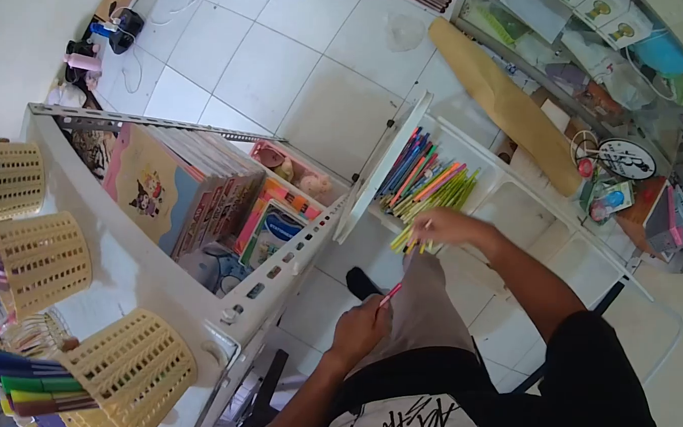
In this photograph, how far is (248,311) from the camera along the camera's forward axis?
24.3 centimetres

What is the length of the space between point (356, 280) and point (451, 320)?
0.724 meters

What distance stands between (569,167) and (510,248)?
2.810ft

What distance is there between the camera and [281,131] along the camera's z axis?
1248 mm

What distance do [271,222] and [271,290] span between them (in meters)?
0.274

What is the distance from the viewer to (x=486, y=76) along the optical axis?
98.4cm

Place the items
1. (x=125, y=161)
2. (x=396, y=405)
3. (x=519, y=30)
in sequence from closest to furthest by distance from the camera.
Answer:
1. (x=396, y=405)
2. (x=125, y=161)
3. (x=519, y=30)

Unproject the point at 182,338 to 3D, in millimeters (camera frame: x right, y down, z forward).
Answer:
(-127, 101, 210)

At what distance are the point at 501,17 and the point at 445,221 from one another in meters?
0.785

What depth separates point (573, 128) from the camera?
973 mm

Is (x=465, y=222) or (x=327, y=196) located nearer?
(x=465, y=222)

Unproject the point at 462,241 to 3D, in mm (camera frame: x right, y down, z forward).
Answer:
(211, 52, 518)

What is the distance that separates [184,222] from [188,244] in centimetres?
6.3

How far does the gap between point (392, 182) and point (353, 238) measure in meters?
0.682

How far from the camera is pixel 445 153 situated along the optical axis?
2.497 feet

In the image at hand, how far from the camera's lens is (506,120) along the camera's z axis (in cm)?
99.3

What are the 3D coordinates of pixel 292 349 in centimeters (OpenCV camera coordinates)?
(-26.3, 70.7, 149.7)

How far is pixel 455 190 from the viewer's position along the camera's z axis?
783 millimetres

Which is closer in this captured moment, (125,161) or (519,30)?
(125,161)

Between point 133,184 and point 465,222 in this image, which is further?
point 465,222

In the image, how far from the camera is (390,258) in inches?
56.92

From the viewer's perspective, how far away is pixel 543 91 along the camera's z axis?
1008mm

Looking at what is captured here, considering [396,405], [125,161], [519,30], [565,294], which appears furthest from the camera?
[519,30]
